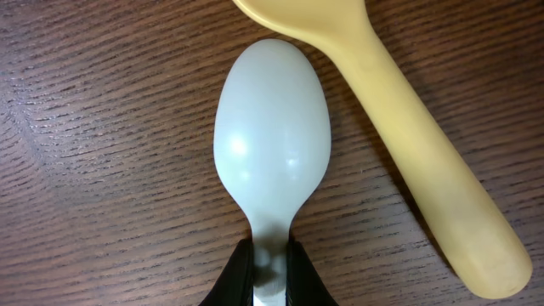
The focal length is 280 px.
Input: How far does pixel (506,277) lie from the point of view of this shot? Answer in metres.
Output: 0.087 m
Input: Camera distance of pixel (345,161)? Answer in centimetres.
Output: 9.0 cm
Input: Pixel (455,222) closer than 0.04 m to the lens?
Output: no
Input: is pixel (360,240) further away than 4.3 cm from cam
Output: yes
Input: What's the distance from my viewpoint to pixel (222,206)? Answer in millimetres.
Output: 94 mm
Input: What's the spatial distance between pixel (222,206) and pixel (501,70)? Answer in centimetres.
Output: 9.7 cm
